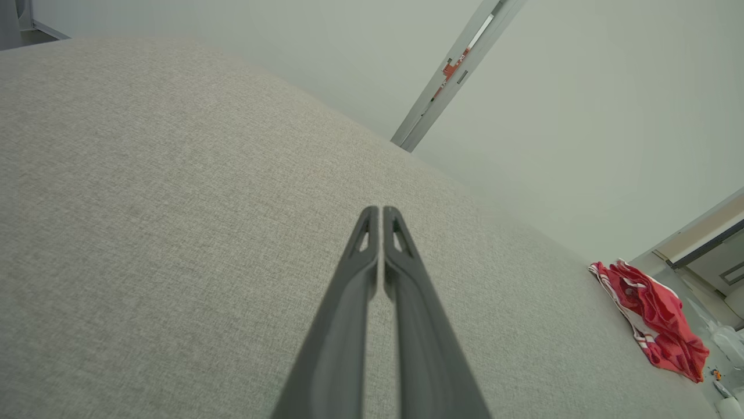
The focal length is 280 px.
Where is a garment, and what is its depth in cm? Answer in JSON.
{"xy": [649, 304], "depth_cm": 42.7}
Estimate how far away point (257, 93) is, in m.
0.366
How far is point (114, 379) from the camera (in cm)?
13.1
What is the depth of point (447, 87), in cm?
72.8
